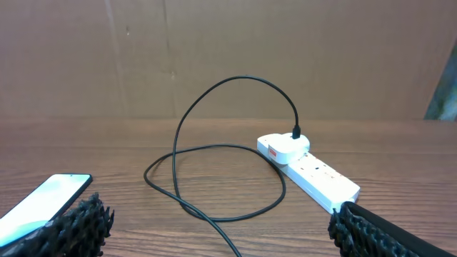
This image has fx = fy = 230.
Do you need to move left to be aligned with the phone? Answer yes or no.
yes
how far in front of the tool tip is the phone, along the approach
Tell me briefly.
I'd say 202 millimetres.
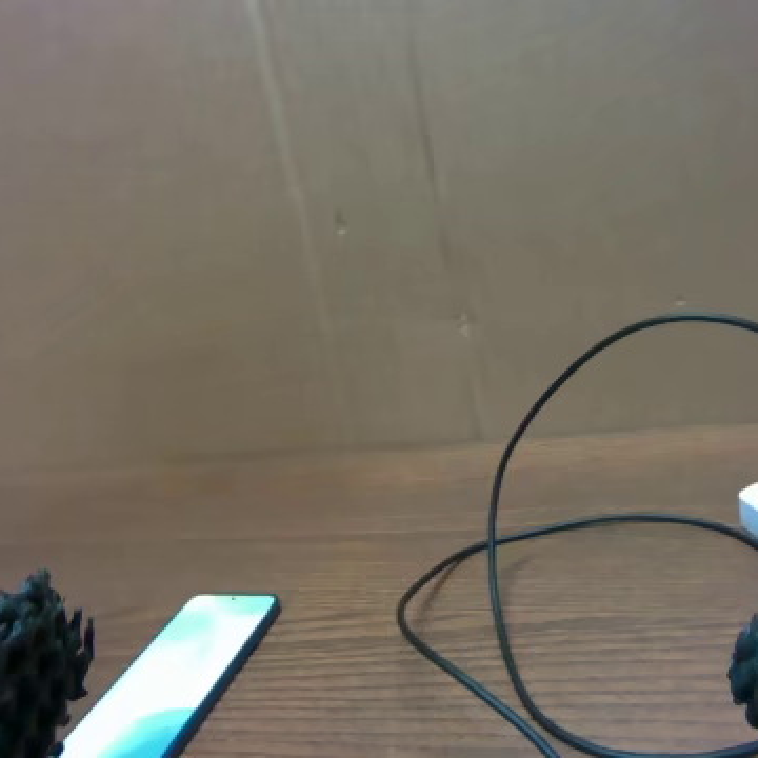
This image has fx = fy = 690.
Do you need to move left to be aligned with the phone? Answer yes or no.
yes
how far in front of the tool tip is the phone, along the approach
Tell me briefly.
I'd say 200 millimetres.
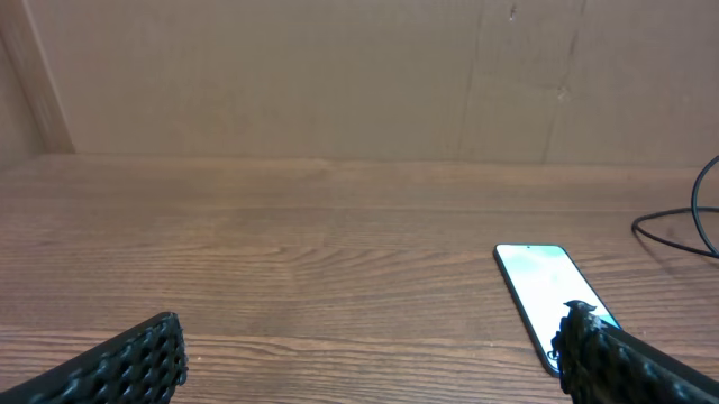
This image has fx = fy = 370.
Do you need to move left to be aligned with the phone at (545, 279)? Answer yes or no.
no
how far in front of the tool tip is the phone, along the approach
Tell me briefly.
I'd say 214 millimetres.
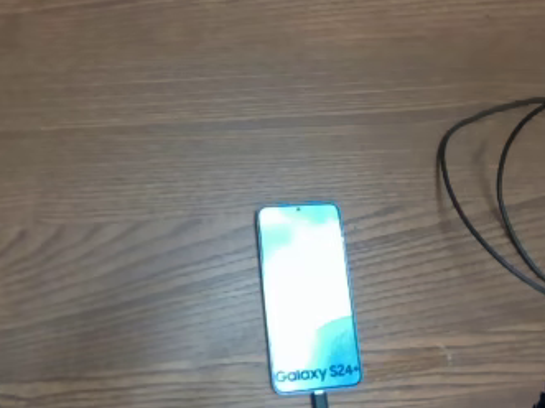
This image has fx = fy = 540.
Do you need to move left to be aligned with the phone? Answer yes or no.
no
how far in front of the tool tip is the phone, along the approach
Tell me briefly.
I'd say 297 millimetres.
